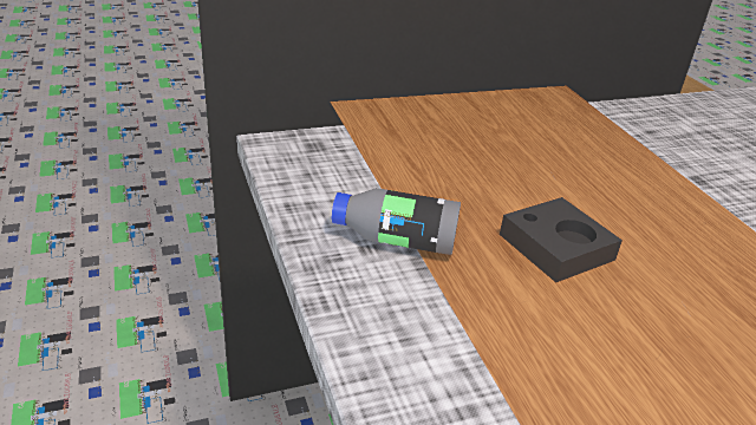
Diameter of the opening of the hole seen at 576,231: 39 millimeters
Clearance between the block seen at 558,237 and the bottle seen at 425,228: 44 millimeters
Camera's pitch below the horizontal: 34°
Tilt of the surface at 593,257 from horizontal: 89°
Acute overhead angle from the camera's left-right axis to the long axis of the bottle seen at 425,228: 12°
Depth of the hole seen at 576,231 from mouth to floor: 13 millimeters
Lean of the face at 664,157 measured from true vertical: 89°
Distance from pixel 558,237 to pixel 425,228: 127 millimeters
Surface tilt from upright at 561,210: 90°
